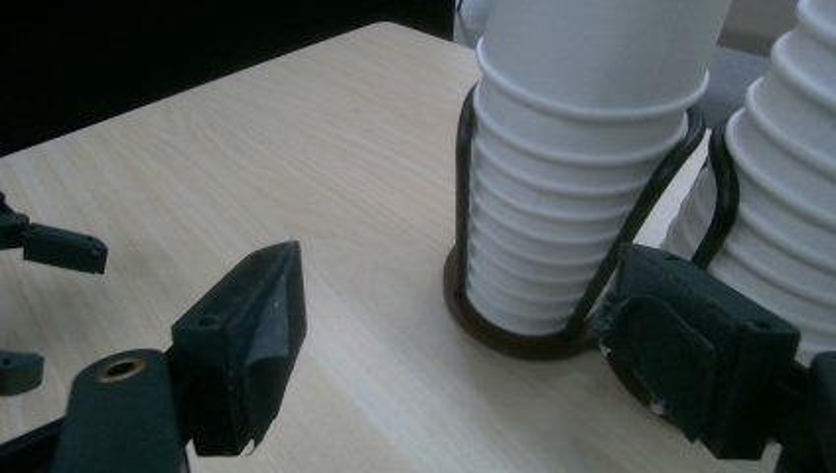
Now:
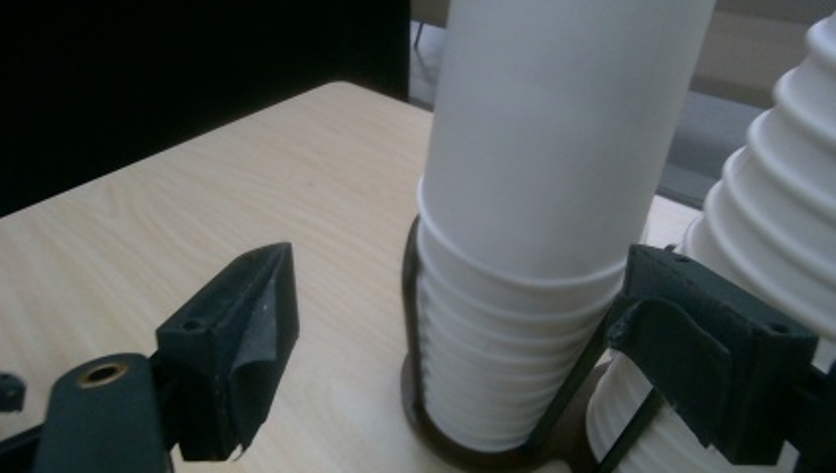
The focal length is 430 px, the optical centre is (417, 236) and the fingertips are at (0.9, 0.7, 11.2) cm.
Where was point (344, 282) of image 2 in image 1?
[390, 195]
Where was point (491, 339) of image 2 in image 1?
[543, 191]
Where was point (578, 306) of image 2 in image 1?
[633, 148]
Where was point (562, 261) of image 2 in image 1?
[620, 88]
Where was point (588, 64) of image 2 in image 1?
out of view
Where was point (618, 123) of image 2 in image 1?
out of view
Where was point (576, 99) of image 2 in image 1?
out of view
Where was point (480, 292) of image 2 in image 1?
[535, 136]
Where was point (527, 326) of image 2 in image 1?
[580, 170]
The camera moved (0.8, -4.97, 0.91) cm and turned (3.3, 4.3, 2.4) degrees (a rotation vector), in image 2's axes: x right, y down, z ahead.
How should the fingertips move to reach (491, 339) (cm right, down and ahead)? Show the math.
Match in image 1: (543, 191)
Lens distortion: small
Without the rotation = (543, 191) rotated by (-3.3, -4.3, -2.4) degrees = (507, 212)
Parallax in y = 212 - 339 = -127 px
Pixels from centre = 212 - 236 = -24 px
Depth = (focal length * move down - pixels from centre * move ahead) / parallax = (430 * (-4.97) - (-24) * 0.91) / (-127) = (-2137.1 - (-21.84)) / (-127) = -2115.26 / (-127) = 16.7 cm
Right of the camera = (x - centre x) * depth / focal length = (491 - 417) * 16.7 / 430 = 2.9 cm
Down from the camera = (y - centre y) * depth / focal length = (339 - 236) * 16.7 / 430 = 4.0 cm
From the fingertips = (right, down, depth) - fingertips = (2.9, 4.0, 16.7) - (0.9, 0.7, 11.2) = (2.0, 3.3, 5.5) cm
Between the fingers? no
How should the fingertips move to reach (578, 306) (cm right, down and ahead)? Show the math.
Match in image 1: (633, 148)
Lens distortion: small
Without the rotation = (633, 148) rotated by (-3.3, -4.3, -2.4) degrees = (589, 168)
Parallax in y = 168 - 306 = -138 px
Pixels from centre = 168 - 236 = -68 px
Depth = (focal length * move down - pixels from centre * move ahead) / parallax = (430 * (-4.97) - (-68) * 0.91) / (-138) = (-2137.1 - (-61.88)) / (-138) = -2075.22 / (-138) = 15.0 cm
Right of the camera = (x - centre x) * depth / focal length = (578 - 417) * 15.0 / 430 = 5.6 cm
Down from the camera = (y - centre y) * depth / focal length = (306 - 236) * 15.0 / 430 = 2.4 cm
From the fingertips = (right, down, depth) - fingertips = (5.6, 2.4, 15.0) - (0.9, 0.7, 11.2) = (4.7, 1.7, 3.8) cm
Between the fingers? no
